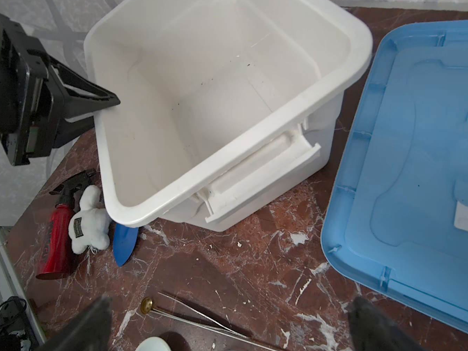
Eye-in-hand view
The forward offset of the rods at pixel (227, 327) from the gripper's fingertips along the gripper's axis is 11.5 centimeters.
